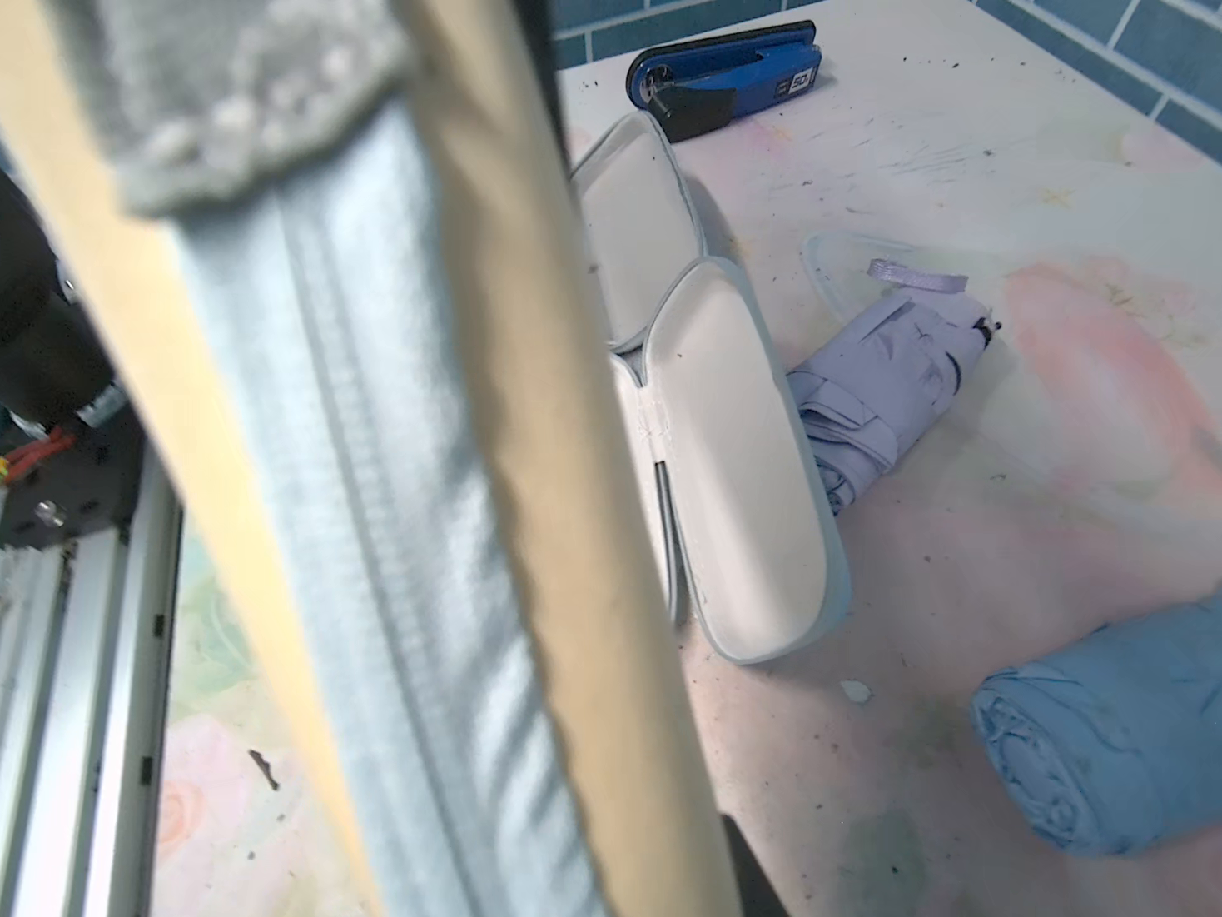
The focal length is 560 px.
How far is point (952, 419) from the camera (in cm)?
30.8
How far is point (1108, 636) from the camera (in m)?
0.22
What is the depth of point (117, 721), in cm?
26.3
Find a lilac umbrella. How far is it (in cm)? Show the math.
Position in the image: (886, 373)
Edge pixels: (829, 342), (934, 422)
Span in pixels = sqrt((934 - 829)^2 + (422 - 342)^2) = 132 px
True span ≈ 6.3 cm
Depth = focal length * true span / span in pixels = 560 * 6.3 / 132 = 26.7 cm
